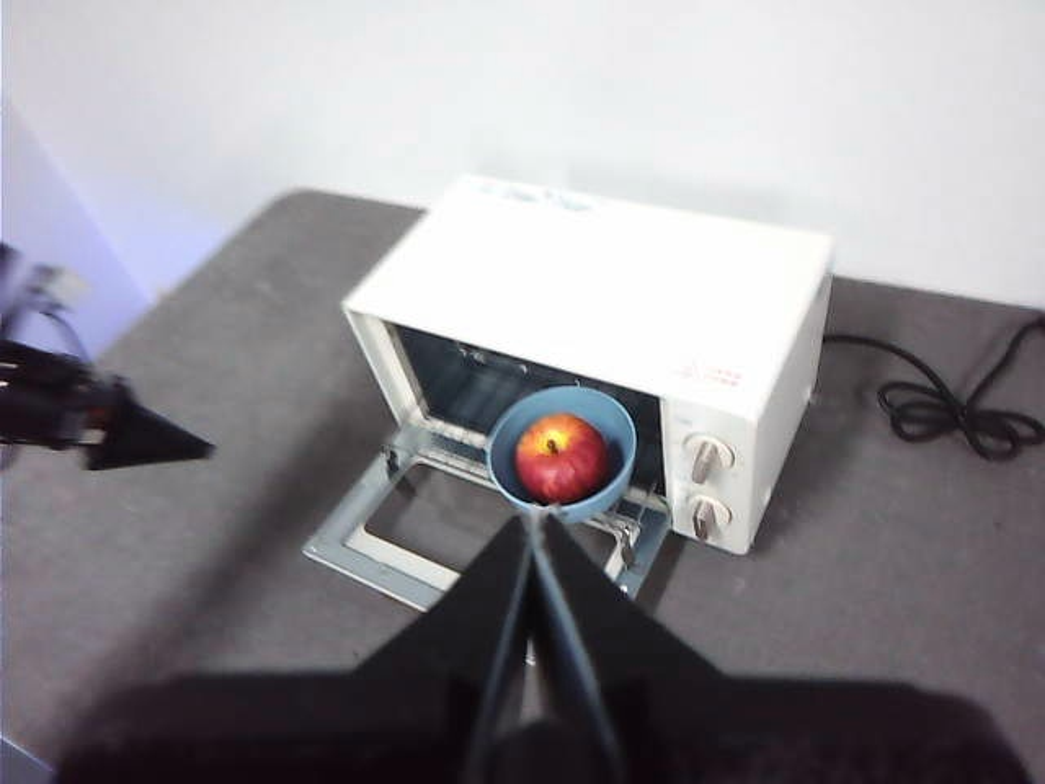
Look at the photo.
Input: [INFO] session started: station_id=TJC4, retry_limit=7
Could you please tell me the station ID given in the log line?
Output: The station ID is TJC4.
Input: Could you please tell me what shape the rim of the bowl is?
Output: Round
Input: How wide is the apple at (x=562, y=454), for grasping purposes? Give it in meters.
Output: A grasp on the apple at (x=562, y=454) requires a jaw opening of about 0.072 m.
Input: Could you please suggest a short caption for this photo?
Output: Fruit at a toaster oven
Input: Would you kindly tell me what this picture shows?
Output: The picture shows a white toaster oven with its door open on a grey surface, with a blue bowl holding a red and yellow apple at its opening and dark gripper fingers in front.
